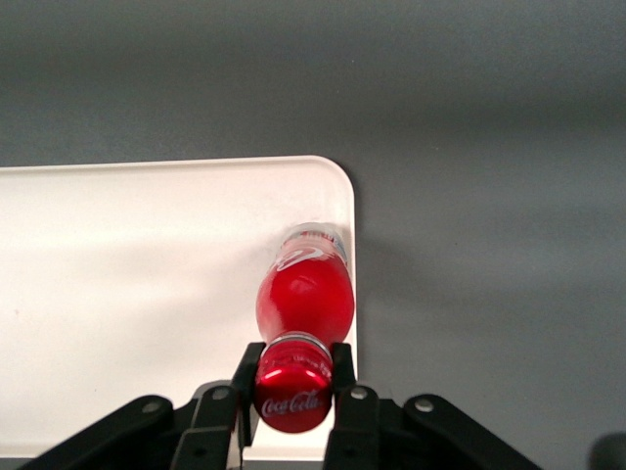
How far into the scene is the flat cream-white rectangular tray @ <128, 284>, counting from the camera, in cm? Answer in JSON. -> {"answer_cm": 32.5}
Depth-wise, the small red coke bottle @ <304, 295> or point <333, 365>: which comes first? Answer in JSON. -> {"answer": "point <333, 365>"}
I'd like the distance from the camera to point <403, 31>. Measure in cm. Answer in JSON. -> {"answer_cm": 29.0}
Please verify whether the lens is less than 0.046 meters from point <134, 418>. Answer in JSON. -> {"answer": false}
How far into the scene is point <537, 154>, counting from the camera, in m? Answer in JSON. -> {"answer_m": 0.298}
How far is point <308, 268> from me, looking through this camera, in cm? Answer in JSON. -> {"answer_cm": 18.4}
